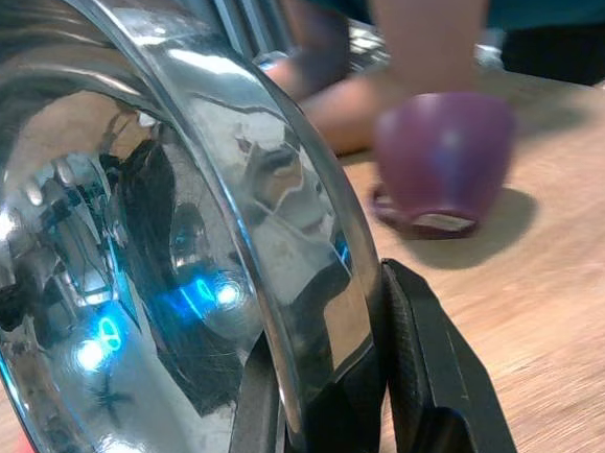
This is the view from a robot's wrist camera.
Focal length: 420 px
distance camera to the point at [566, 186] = 26.2 centimetres
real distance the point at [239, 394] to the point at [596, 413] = 16.5 centimetres
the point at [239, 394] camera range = 6.8 centimetres
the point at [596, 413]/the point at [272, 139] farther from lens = the point at [596, 413]
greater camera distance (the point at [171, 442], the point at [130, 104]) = the point at [171, 442]
